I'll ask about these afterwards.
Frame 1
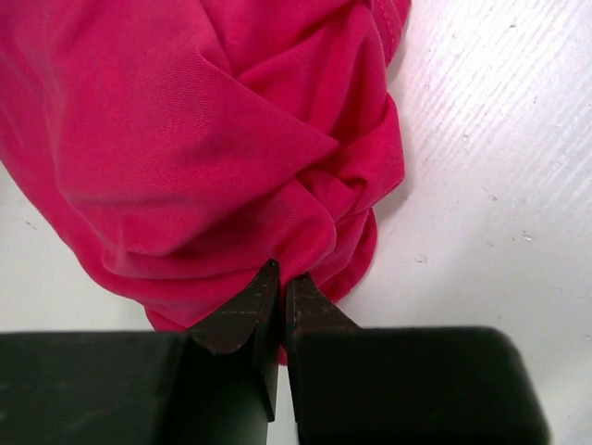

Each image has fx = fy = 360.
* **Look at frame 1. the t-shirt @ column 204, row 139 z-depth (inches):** 4.3
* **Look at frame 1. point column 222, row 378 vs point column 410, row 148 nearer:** point column 222, row 378
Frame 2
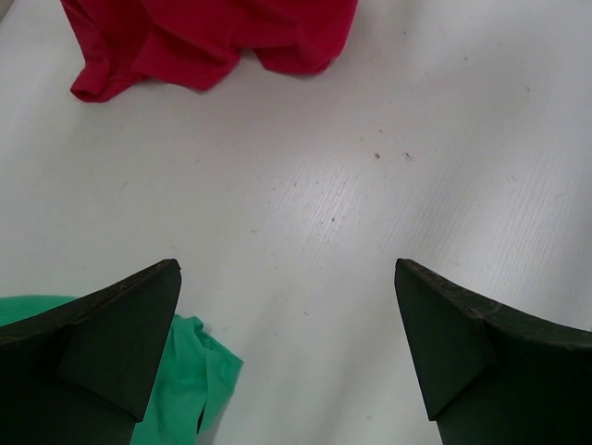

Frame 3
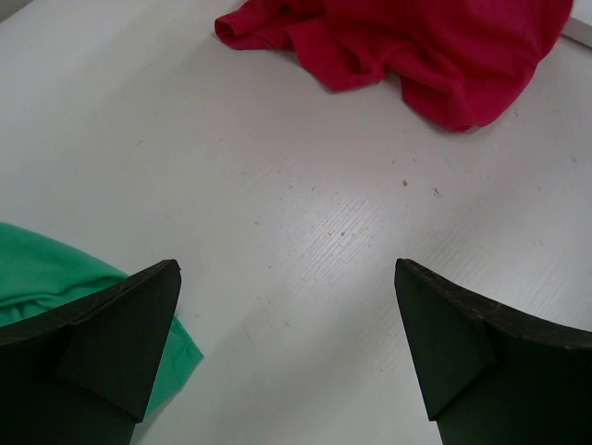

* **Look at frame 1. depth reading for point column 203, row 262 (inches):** 5.4
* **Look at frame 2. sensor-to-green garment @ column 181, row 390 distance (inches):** 11.2
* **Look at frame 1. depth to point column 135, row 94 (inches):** 5.1
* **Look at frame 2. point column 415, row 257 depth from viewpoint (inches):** 12.0
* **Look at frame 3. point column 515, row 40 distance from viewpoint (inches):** 11.9
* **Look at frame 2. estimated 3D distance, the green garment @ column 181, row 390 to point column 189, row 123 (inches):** 9.8
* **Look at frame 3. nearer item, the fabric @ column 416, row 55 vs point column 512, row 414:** point column 512, row 414
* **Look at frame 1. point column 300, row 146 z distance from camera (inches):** 4.5
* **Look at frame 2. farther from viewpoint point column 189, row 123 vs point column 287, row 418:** point column 189, row 123
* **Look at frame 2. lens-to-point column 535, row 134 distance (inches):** 12.1
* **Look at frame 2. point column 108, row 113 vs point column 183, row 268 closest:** point column 183, row 268
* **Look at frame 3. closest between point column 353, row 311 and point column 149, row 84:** point column 353, row 311
